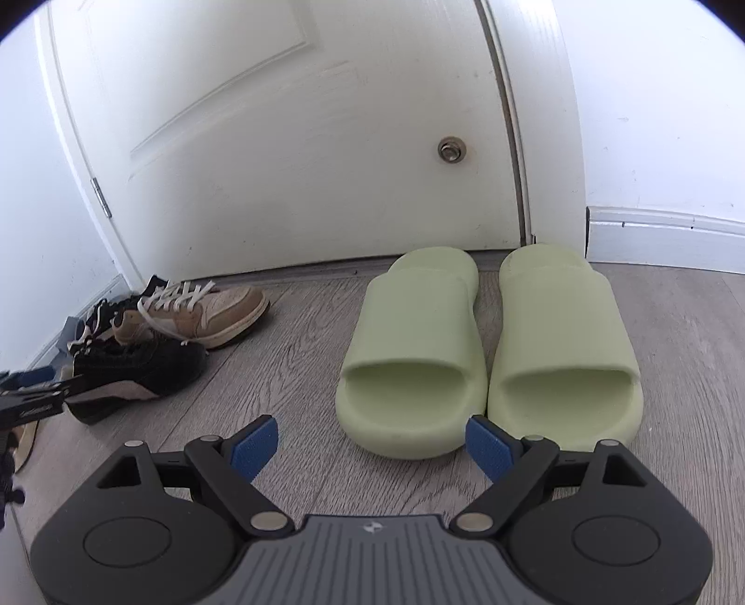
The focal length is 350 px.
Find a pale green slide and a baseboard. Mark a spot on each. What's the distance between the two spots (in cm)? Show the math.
Pale green slide: pixel (412, 383), depth ≈ 23.1 cm
Baseboard: pixel (632, 236), depth ≈ 29.7 cm
Difference across the image ≈ 30.0 cm
Depth difference = 29.7 - 23.1 = 6.6 cm
Straight-line distance = √(difference across the image² + depth difference²) = √(30.0² + 6.6²) = 30.7 cm
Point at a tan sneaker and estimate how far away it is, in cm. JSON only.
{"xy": [208, 316], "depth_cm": 39.0}
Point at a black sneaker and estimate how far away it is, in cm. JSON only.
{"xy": [117, 374], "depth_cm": 33.0}
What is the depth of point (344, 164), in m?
0.376
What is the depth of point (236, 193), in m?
0.453
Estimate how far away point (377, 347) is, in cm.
23.9
